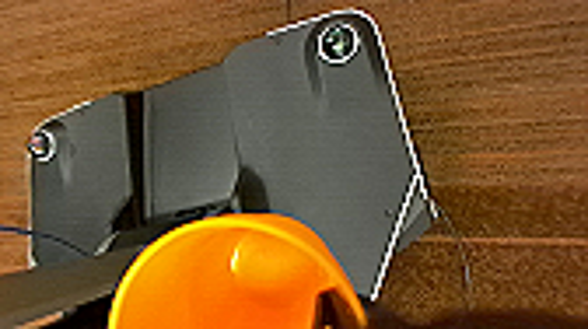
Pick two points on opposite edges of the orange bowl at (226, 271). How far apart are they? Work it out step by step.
Real size ≈ 7.1 cm
Endpoints: (127, 271), (341, 271)
Size in pixels = 341 - 127 = 214 px
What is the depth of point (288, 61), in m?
0.441
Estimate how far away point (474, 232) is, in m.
0.483
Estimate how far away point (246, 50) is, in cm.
46.7
